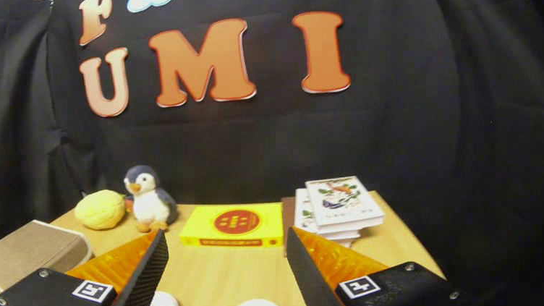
Give a pixel on a wooden table, and its distance along the optical axis in meters.
=> (x=218, y=285), 0.398 meters
Which one is closer up, the penguin plush or the point at (x=351, y=291)?
=> The point at (x=351, y=291) sits closer.
Tell me the distance from the viewpoint to the point at (x=304, y=109). [meters]
=> Roughly 0.755 meters.
is there a yellow soft ball here
=> yes
Estimate the distance between the camera and the point at (x=186, y=93). [meters]
=> 0.758 meters.
Do you see a flat yellow storage box anywhere?
=> yes
